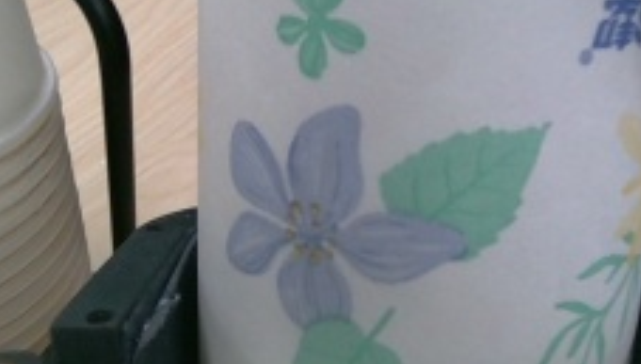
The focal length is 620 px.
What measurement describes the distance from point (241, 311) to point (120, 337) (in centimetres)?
1.2

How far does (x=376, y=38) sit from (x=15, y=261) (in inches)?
3.98

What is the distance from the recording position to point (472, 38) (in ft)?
0.160

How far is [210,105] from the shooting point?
0.204 ft

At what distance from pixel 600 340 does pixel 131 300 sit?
4.8 cm

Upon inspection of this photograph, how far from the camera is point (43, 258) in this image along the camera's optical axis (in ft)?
0.432

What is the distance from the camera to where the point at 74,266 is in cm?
14.7

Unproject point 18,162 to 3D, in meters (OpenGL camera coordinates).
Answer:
(-0.056, 0.004, -0.115)

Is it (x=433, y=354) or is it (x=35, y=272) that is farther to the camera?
(x=35, y=272)

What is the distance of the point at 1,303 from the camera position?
12.4 cm

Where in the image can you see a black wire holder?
[117,86]

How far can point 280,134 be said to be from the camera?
5.6 cm

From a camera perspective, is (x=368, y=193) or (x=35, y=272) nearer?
(x=368, y=193)

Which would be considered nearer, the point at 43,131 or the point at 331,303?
the point at 331,303

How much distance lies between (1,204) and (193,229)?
5.4cm

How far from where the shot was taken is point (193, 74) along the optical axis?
1.213 ft

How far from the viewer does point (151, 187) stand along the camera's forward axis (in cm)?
28.1

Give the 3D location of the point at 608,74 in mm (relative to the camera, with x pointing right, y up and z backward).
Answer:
(24, 9, -51)
